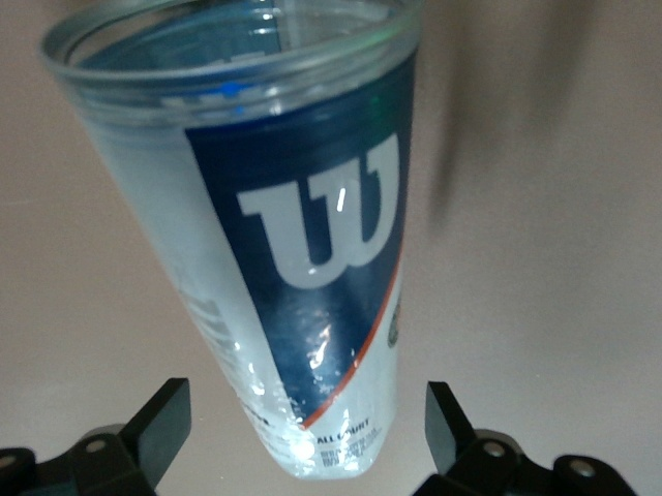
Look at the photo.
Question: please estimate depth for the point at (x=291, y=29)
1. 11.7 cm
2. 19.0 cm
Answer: 1. 11.7 cm

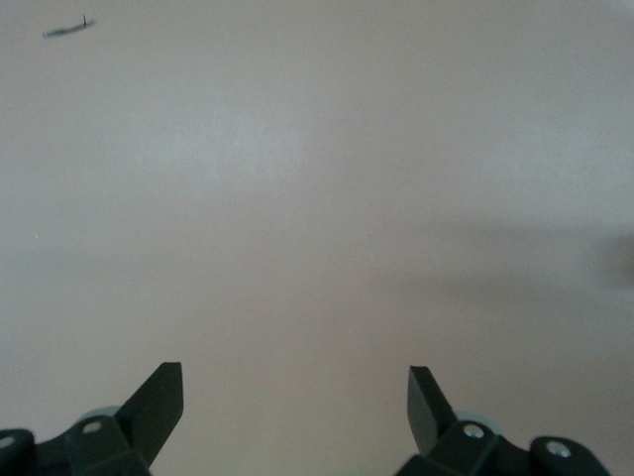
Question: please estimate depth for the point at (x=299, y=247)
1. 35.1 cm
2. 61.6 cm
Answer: 2. 61.6 cm

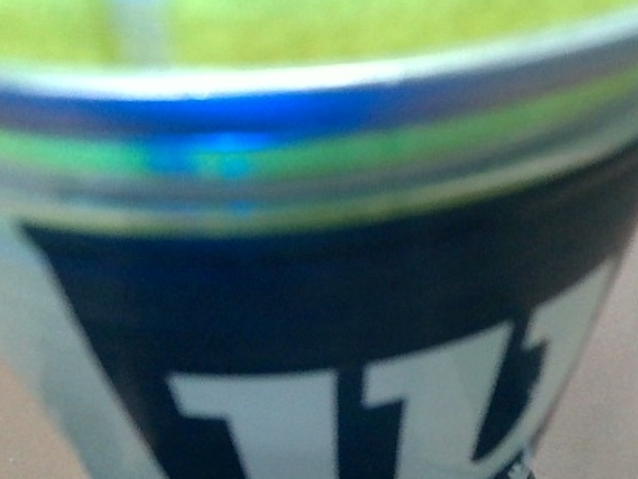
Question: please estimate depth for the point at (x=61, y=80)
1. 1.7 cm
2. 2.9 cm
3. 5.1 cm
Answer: 3. 5.1 cm

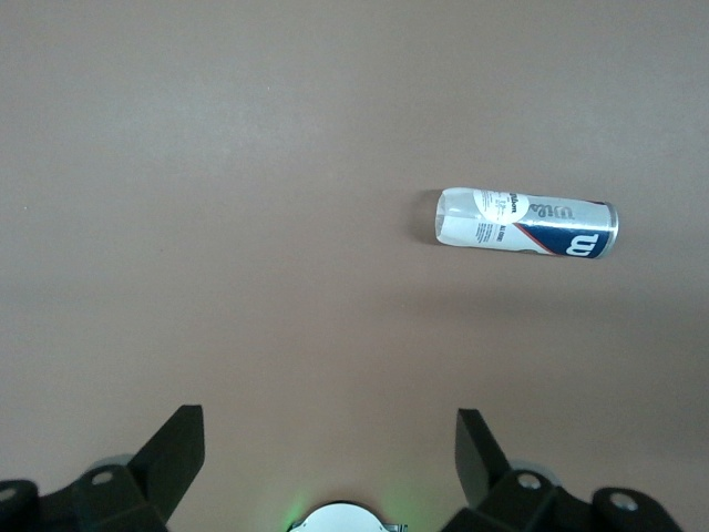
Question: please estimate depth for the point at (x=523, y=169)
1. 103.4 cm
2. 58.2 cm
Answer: 2. 58.2 cm

